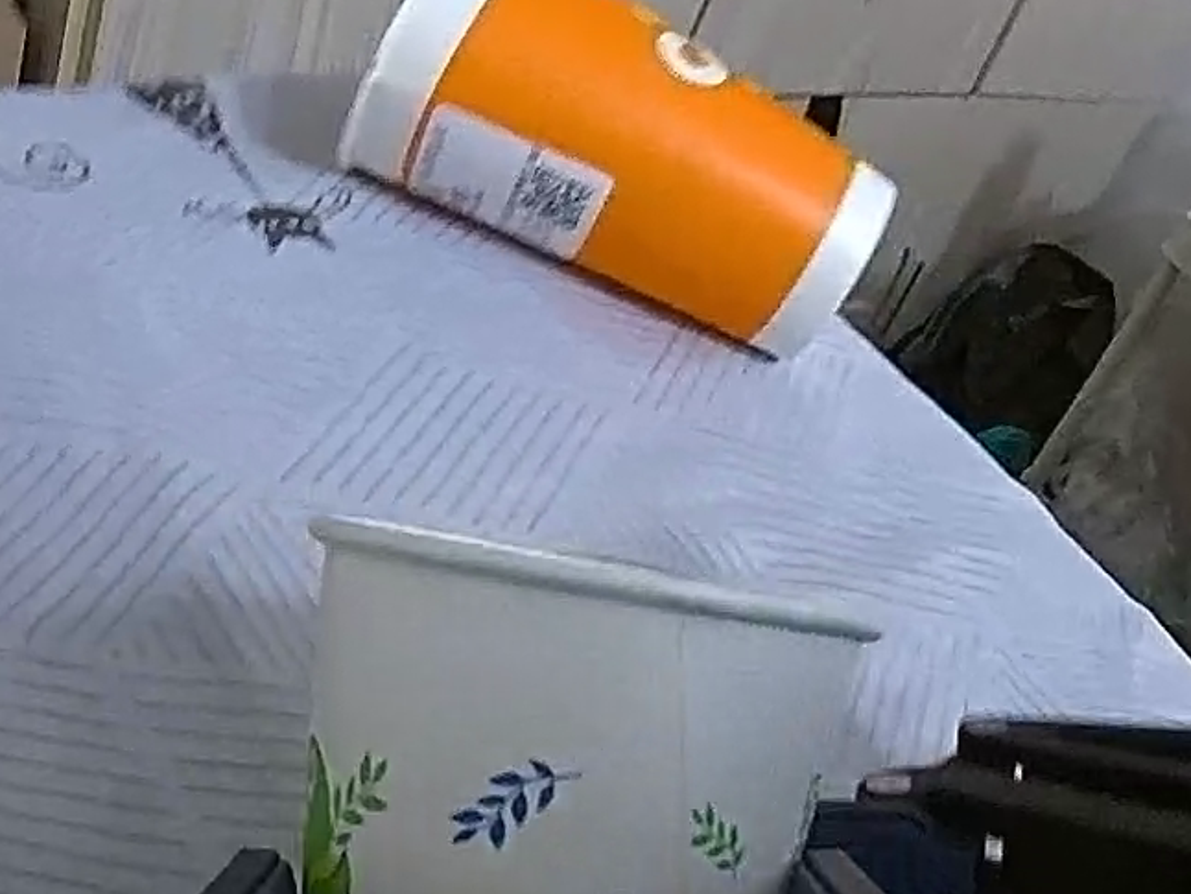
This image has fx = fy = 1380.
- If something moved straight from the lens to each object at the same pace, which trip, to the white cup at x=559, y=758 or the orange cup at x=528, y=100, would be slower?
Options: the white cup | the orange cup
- the orange cup
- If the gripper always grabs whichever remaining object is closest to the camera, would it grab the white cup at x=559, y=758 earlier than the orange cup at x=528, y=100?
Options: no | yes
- yes
